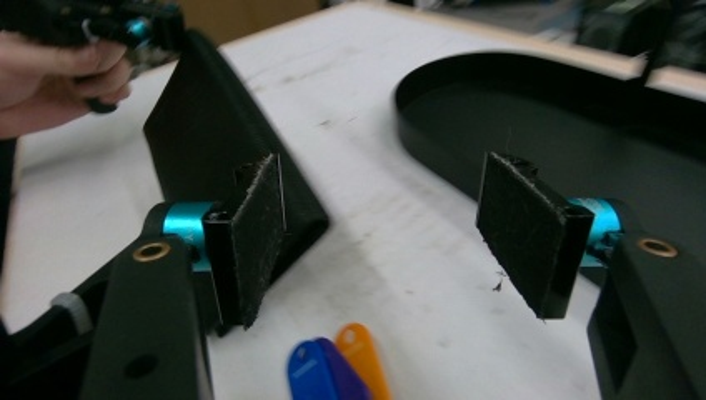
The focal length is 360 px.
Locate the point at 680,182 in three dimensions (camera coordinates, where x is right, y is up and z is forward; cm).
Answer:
(20.5, 1.1, 22.5)

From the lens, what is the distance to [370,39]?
0.489 m

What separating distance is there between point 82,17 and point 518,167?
28.2 cm

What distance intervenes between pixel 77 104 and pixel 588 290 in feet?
1.307

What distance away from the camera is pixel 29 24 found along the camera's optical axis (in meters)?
0.236

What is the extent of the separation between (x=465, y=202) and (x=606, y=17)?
4.701ft

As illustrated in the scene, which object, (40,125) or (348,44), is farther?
(348,44)

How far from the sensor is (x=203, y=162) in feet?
0.734

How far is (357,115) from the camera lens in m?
0.340

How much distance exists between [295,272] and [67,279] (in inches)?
6.09

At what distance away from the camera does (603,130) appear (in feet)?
0.898

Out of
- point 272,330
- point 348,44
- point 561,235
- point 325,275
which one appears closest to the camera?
point 561,235

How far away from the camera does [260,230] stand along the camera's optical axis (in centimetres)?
8.8

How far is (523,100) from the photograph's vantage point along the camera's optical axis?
0.320 m

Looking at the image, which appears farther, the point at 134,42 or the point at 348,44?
the point at 348,44

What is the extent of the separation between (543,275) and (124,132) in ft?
1.391

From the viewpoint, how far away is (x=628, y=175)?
0.772ft

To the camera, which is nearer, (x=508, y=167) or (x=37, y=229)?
(x=508, y=167)

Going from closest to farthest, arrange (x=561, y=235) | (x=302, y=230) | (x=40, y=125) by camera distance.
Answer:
(x=561, y=235) → (x=302, y=230) → (x=40, y=125)

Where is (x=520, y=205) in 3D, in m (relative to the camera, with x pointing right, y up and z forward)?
(0.040, -0.002, 0.087)

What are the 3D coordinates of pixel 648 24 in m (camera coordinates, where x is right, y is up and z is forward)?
(1.038, 0.615, 1.262)

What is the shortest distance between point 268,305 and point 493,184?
0.479 ft

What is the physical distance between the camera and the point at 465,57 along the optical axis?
335 millimetres
